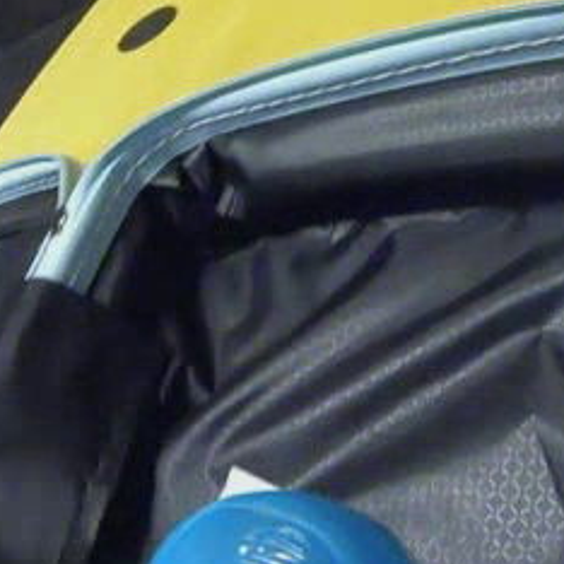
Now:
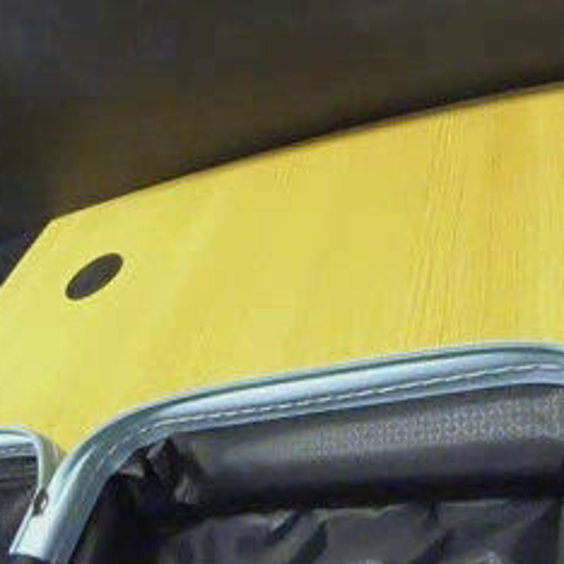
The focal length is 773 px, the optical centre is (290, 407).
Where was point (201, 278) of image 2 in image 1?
[260, 14]
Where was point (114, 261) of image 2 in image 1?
[168, 12]
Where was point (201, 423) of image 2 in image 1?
[243, 118]
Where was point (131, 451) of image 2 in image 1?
[165, 160]
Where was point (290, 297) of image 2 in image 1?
[358, 27]
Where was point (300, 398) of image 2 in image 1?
[354, 77]
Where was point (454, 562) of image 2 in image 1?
[550, 271]
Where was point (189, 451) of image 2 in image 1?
[231, 155]
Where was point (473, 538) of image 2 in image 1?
out of view
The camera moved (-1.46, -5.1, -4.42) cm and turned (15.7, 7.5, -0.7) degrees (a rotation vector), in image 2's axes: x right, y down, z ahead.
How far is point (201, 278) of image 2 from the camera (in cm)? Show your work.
Same point in image 1: (260, 14)
Lens distortion: too large to triangulate
Estimated depth: about 55.6 cm
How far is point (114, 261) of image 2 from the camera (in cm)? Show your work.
Same point in image 1: (168, 12)
Lens distortion: too large to triangulate
Estimated depth: about 63.3 cm
